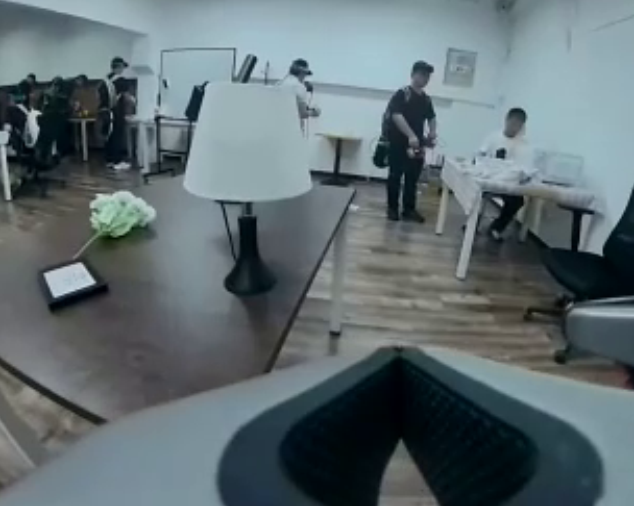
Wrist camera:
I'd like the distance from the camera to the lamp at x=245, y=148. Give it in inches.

About 17.4 inches from the camera.

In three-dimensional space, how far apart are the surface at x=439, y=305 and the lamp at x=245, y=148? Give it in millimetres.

I'd say 1665 millimetres.

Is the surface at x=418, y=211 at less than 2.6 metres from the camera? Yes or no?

no

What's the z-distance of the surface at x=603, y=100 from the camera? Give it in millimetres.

It's roughly 1507 millimetres from the lens.

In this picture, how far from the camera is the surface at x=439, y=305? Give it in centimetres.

180.7 centimetres from the camera.

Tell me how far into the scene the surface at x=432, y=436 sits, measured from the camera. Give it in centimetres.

9.2 centimetres, roughly.

